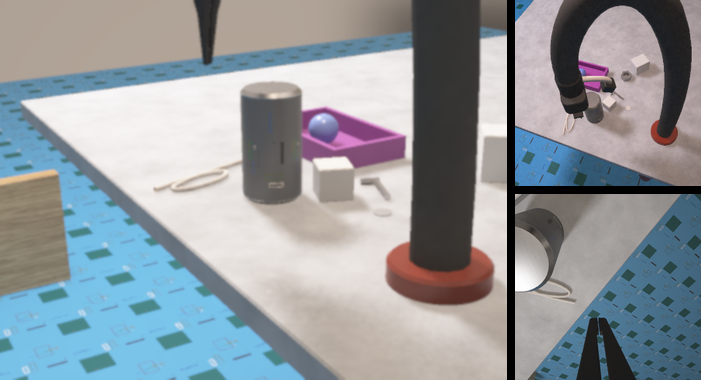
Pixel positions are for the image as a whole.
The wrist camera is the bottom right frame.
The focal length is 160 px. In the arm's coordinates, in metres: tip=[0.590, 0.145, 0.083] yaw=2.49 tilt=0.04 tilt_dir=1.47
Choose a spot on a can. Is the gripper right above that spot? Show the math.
Can: pixel (520, 250)
Where the gripper would land: (587, 255)
Gap right in the picture ≈ -0.062 m
Gap up in the picture ≈ 0.046 m
Picture right, in the arm's axes = (cos(yaw), sin(yaw)) = (cos(2.49), sin(2.49)) = (-0.795, 0.606)
Picture up, in the arm's axes = (-sin(yaw), cos(yaw)) = (-0.606, -0.795)
Move = gap right * picture right + gap up * picture up = -0.062 * (-0.795, 0.606) + 0.046 * (-0.606, -0.795) = (0.021, -0.074) m
New position = tip + move = (0.590, 0.145) + (0.021, -0.074) = (0.611, 0.071) m
Distance to move = sqrt(0.021^2 + (-0.074)^2) = 0.077 m
Lined up (within 0.02 m)? 0.077 >= 0.02, so no
